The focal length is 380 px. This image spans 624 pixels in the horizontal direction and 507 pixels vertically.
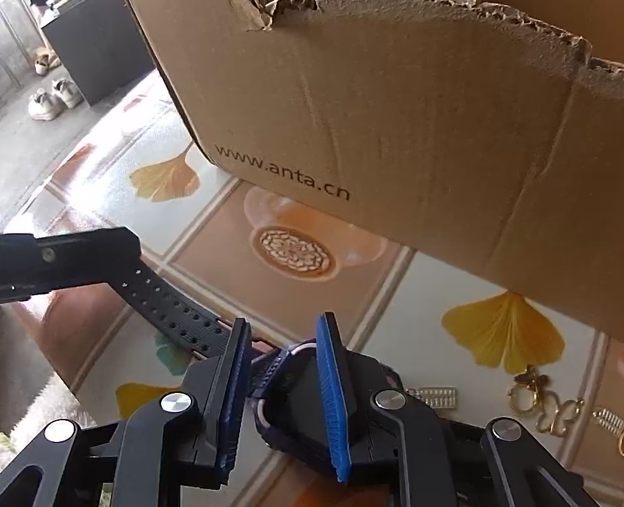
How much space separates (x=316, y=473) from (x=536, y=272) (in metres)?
0.127

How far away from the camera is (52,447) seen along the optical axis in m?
0.056

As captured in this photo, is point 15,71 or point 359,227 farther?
point 15,71

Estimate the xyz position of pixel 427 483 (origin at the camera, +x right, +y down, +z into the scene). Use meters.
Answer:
(0.021, 0.041, 0.057)

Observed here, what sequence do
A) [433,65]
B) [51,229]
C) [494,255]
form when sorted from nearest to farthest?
1. [433,65]
2. [494,255]
3. [51,229]

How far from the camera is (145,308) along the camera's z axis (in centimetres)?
16.6

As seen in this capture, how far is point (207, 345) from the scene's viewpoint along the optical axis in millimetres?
156

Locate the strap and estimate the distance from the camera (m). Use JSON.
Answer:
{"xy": [176, 307], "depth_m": 0.167}

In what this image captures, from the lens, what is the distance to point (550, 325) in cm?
15.9

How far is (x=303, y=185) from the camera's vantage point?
0.194 meters

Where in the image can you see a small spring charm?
(606,417)

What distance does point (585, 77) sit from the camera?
7.3cm

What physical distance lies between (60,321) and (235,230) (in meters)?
0.119

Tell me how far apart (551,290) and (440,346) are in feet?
0.195

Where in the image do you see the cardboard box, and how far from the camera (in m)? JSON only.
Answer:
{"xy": [430, 103], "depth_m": 0.111}

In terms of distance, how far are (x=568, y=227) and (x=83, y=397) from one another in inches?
9.13

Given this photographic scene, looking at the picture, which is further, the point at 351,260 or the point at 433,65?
the point at 351,260

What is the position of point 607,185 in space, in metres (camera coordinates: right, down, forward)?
(0.097, -0.020, 0.095)

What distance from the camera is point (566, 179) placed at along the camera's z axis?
0.103m

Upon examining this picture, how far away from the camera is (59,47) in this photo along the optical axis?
37.38 inches
